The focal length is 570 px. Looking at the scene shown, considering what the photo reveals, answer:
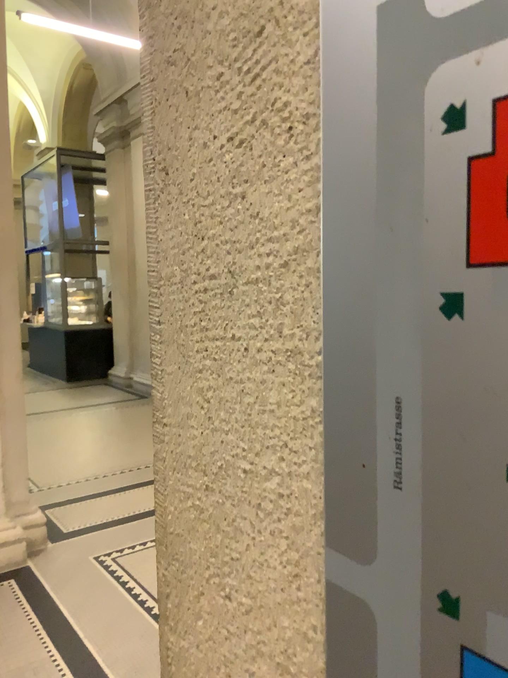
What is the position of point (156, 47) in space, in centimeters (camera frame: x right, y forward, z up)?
(-7, 40, 20)

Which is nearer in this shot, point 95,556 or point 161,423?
point 161,423

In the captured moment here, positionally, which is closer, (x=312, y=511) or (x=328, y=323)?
(x=328, y=323)

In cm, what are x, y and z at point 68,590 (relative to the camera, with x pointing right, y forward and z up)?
(-100, 308, -141)

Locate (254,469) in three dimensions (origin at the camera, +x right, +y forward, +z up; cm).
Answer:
(0, 34, -8)

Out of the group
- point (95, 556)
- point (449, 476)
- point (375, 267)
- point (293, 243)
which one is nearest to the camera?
point (449, 476)

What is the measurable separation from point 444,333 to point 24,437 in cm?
391

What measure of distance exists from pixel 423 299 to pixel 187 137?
22 centimetres

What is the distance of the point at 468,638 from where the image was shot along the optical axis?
208 millimetres

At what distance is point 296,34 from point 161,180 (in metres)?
0.16

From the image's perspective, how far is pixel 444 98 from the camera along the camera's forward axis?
0.66ft

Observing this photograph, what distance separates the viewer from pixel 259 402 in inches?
12.9

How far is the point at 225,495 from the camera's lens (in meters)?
0.37

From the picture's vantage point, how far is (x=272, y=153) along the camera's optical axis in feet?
0.99

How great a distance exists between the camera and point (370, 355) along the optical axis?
9.3 inches

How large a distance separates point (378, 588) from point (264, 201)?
199 mm

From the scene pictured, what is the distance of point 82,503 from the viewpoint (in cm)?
422

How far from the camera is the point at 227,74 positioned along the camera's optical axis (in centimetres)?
33

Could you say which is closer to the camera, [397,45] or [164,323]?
[397,45]

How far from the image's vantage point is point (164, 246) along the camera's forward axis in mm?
408

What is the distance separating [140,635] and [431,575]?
9.29 ft

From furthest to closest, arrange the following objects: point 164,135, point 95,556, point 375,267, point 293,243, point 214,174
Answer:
1. point 95,556
2. point 164,135
3. point 214,174
4. point 293,243
5. point 375,267

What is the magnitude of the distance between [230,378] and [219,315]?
4 centimetres
